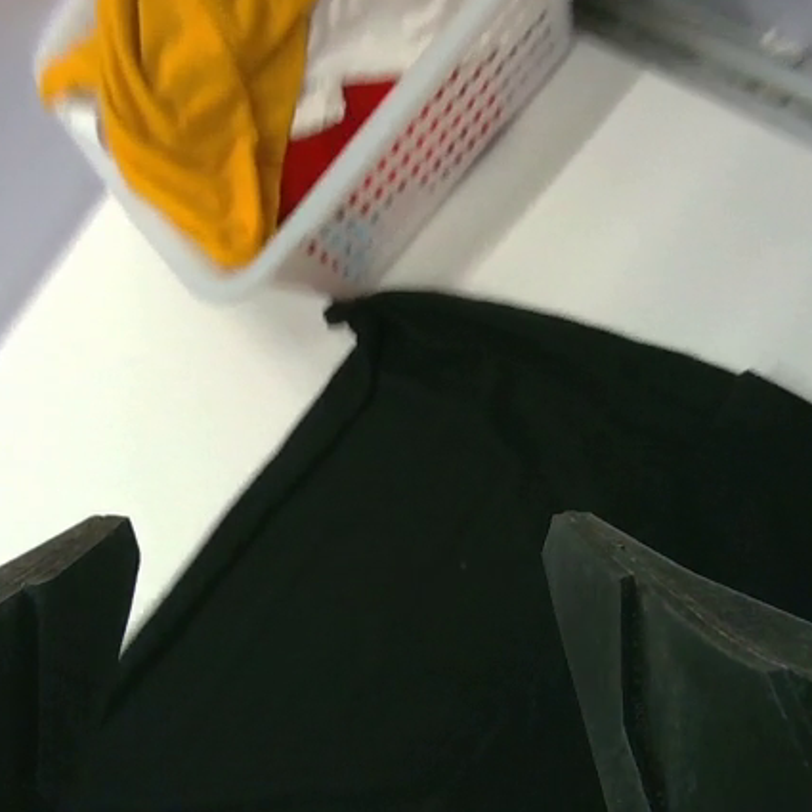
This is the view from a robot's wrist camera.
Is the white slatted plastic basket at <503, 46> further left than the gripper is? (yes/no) No
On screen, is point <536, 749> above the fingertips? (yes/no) No
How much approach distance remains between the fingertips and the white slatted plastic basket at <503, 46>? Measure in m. 0.290 m
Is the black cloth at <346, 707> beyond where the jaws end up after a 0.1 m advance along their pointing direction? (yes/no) No
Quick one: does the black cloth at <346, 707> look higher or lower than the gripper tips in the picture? Lower
